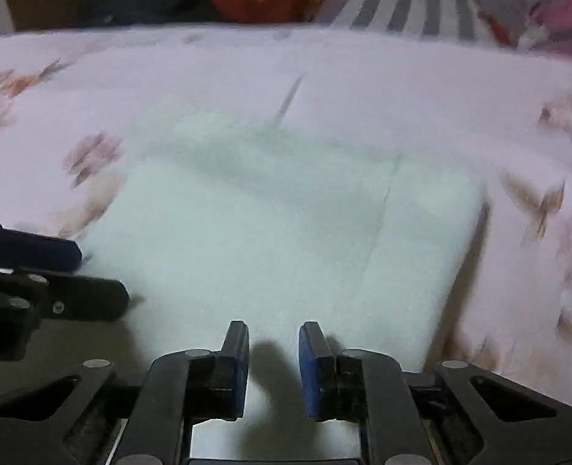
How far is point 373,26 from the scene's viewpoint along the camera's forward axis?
3.824 ft

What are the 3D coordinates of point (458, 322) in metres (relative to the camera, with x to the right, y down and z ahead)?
(0.086, 0.045, 0.212)

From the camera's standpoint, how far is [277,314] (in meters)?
0.178

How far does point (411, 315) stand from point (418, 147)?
17.1 centimetres

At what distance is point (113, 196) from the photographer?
0.293 meters

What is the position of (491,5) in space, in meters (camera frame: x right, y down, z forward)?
(0.655, -0.714, 1.211)

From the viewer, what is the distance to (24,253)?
20.5 centimetres

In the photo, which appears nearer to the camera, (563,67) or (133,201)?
(133,201)

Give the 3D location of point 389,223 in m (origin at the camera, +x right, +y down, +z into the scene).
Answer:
(0.046, -0.004, 0.201)

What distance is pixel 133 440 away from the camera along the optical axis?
0.208 feet

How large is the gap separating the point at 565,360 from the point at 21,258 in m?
0.277

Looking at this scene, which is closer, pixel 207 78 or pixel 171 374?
pixel 171 374

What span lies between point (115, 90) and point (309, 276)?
0.320m

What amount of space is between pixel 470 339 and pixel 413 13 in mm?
1269

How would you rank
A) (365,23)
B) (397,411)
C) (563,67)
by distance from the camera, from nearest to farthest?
(397,411), (563,67), (365,23)

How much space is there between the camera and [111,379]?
0.084 m

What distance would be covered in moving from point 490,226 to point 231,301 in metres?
0.163

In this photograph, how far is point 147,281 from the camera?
199mm

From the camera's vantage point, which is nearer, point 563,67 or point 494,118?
point 494,118

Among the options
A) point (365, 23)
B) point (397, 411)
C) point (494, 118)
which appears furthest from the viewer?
point (365, 23)

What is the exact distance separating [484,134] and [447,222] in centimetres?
15.0

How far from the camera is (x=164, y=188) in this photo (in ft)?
0.755

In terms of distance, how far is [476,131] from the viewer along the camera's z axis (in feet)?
1.039
